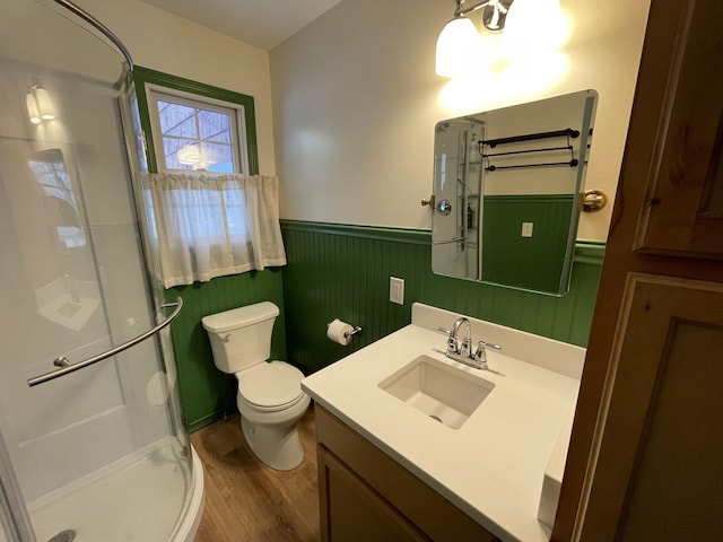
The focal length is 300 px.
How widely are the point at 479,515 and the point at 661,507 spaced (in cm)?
30

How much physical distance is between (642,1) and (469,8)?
0.48 m

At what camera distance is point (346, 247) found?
1.70 m

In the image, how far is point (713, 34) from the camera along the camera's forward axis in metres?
0.33

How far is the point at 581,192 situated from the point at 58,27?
1.93 meters

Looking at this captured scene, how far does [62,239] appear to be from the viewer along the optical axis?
128 centimetres

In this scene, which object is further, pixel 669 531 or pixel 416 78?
pixel 416 78

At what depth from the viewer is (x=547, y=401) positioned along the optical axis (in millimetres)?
913

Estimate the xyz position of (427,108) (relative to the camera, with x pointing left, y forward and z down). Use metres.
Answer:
(-0.27, 1.22, -0.65)

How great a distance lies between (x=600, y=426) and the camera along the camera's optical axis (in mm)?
470

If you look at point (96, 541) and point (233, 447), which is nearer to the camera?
point (96, 541)

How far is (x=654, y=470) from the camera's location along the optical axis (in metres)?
0.43

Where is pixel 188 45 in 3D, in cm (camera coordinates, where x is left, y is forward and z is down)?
(93, 162, -120)

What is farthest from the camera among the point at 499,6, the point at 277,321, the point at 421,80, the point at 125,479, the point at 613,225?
the point at 277,321

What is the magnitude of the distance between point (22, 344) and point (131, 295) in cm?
41

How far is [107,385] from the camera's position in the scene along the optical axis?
4.98 ft

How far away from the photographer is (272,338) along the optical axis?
2219mm

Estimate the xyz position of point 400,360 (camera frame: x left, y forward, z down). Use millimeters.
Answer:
(-145, 1135, 335)

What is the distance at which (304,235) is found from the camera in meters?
1.96

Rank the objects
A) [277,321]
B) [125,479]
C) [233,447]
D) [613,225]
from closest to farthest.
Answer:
[613,225] → [125,479] → [233,447] → [277,321]

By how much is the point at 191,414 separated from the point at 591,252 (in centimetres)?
227

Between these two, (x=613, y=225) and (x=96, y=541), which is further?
(x=96, y=541)

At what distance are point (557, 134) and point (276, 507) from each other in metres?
1.96
